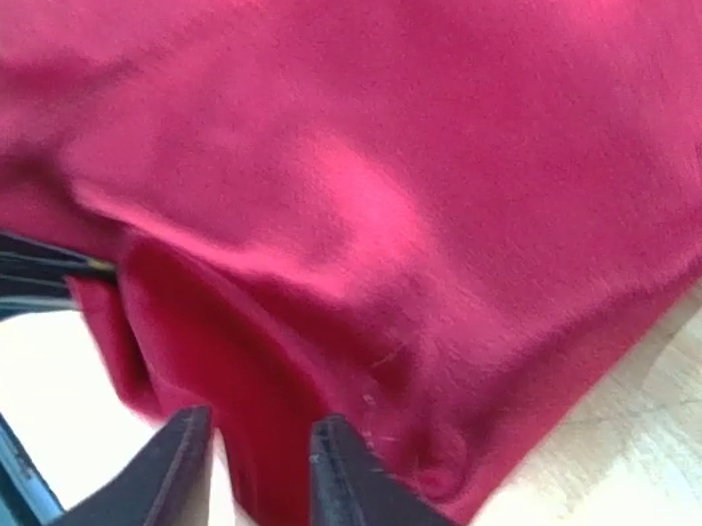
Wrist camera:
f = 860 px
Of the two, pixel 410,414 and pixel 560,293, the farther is pixel 410,414.
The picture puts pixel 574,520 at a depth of 174 millimeters.
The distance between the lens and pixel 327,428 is 131 millimeters.
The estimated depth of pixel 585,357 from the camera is 165 millimeters.
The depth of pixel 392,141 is 188 millimeters.
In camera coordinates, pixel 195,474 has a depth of 118 millimeters.
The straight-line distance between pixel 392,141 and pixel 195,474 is 94 millimeters.
